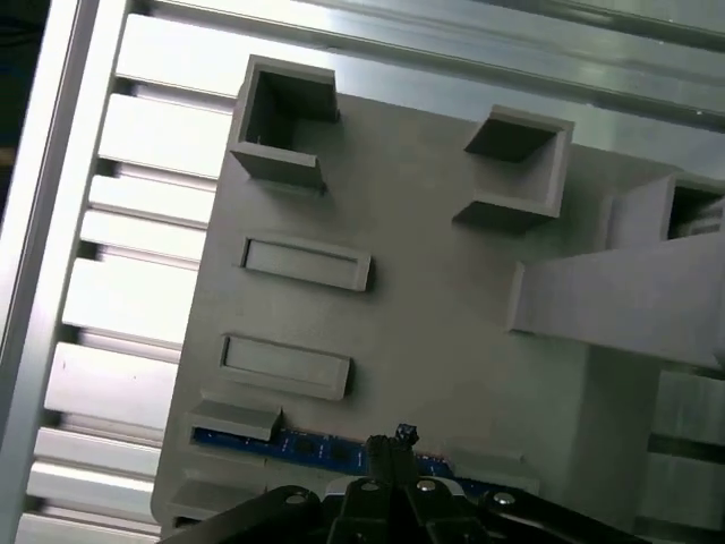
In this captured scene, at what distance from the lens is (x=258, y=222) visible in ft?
0.664

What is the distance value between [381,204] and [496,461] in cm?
12.3

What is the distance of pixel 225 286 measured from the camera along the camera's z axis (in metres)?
0.201

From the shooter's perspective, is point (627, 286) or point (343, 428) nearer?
point (627, 286)

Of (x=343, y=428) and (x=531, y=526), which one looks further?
(x=343, y=428)

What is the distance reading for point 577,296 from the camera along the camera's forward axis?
14.3 centimetres

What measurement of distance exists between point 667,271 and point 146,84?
224 millimetres

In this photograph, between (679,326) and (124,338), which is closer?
(679,326)

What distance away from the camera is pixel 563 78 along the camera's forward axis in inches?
8.43

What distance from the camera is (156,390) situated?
0.672 ft

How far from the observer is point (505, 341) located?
0.204 metres

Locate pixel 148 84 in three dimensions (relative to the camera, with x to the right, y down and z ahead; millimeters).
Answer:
(-101, -92, 212)

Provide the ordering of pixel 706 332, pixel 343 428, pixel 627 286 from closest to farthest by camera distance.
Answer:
pixel 706 332 → pixel 627 286 → pixel 343 428

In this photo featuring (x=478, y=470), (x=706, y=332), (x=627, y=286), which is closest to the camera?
(x=706, y=332)

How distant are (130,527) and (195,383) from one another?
0.242 ft

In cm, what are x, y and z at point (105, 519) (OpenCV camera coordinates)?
(-11.7, 11.1, 20.3)

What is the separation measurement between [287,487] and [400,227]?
12.6 cm

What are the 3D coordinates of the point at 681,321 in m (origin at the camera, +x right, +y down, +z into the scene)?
(0.066, 0.009, 0.091)

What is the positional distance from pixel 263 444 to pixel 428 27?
0.662 feet

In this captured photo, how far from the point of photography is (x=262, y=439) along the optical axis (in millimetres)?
176

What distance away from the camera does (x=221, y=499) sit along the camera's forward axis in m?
0.186

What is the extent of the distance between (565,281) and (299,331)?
0.111m

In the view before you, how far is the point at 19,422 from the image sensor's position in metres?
0.203
